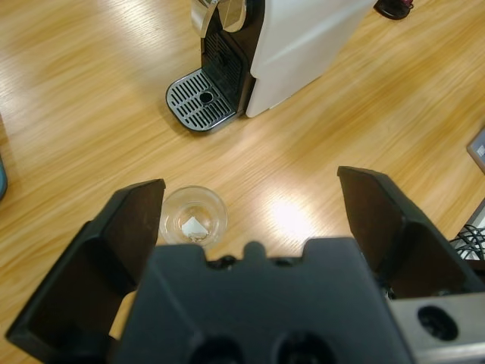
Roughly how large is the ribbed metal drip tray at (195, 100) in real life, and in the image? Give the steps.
Physical size ≈ 8.2 cm
Edges: (179, 80), (215, 126)
Apparent size = sqrt((215 - 179)^2 + (126 - 80)^2) = 58 px
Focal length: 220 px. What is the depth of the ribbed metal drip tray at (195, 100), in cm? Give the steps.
Depth = focal length * physical size / apparent size = 220 * 8.2 / 58 = 31.1 cm
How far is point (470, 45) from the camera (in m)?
0.510
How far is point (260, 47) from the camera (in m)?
0.211
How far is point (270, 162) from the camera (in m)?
0.351
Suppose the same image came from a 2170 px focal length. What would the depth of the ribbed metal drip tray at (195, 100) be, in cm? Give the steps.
Depth = focal length * physical size / apparent size = 2170 * 8.2 / 58 = 306.8 cm
